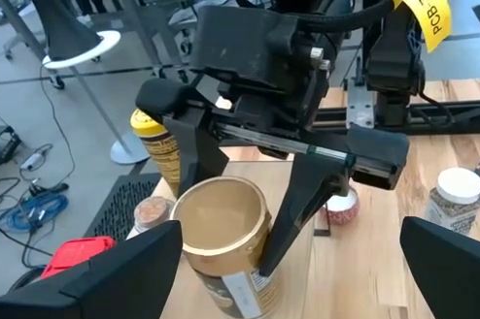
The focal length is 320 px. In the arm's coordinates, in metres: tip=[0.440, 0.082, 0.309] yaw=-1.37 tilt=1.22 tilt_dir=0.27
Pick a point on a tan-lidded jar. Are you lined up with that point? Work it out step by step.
Tan-lidded jar: at (222, 213)
Where the gripper would land, going straight down: below the image
Error right in the image ≈ -0.050 m
Error up in the image ≈ 0.062 m
Image right, in the arm's axes = (cos(yaw), sin(yaw)) = (cos(-1.37), sin(-1.37)) = (0.199, -0.980)
Image up, in the arm's axes = (-sin(yaw), cos(yaw)) = (0.980, 0.199)
Move = error right × image right + error up × image up = -0.050 × (0.199, -0.980) + 0.062 × (0.980, 0.199) = (0.051, 0.061) m
New position = tip + move = (0.440, 0.082) + (0.051, 0.061) = (0.491, 0.143) m
Length of the move = √(0.051² + 0.061²) = 0.080 m
Lined up (within 0.02 m)? 0.080 ≥ 0.02, so no
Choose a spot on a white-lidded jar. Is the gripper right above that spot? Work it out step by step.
White-lidded jar: at (453, 207)
Where the gripper would land, going straight down: below the image
Error right in the image ≈ 0.161 m
Error up in the image ≈ 0.176 m
Image right, in the arm's axes = (cos(yaw), sin(yaw)) = (cos(-1.37), sin(-1.37)) = (0.199, -0.980)
Image up, in the arm's axes = (-sin(yaw), cos(yaw)) = (0.980, 0.199)
Move = error right × image right + error up × image up = 0.161 × (0.199, -0.980) + 0.176 × (0.980, 0.199) = (0.205, -0.123) m
New position = tip + move = (0.440, 0.082) + (0.205, -0.123) = (0.645, -0.041) m
Length of the move = √(0.205² + (-0.123)²) = 0.239 m
Lined up (within 0.02 m)? 0.239 ≥ 0.02, so no
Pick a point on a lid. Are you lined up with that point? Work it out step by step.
Lid: at (459, 182)
Where the gripper would land, going straight down: below the image
Error right in the image ≈ 0.171 m
Error up in the image ≈ 0.194 m
Image right, in the arm's axes = (cos(yaw), sin(yaw)) = (cos(-1.37), sin(-1.37)) = (0.199, -0.980)
Image up, in the arm's axes = (-sin(yaw), cos(yaw)) = (0.980, 0.199)
Move = error right × image right + error up × image up = 0.171 × (0.199, -0.980) + 0.194 × (0.980, 0.199) = (0.224, -0.129) m
New position = tip + move = (0.440, 0.082) + (0.224, -0.129) = (0.664, -0.047) m
Length of the move = √(0.224² + (-0.129)²) = 0.258 m
Lined up (within 0.02 m)? 0.258 ≥ 0.02, so no
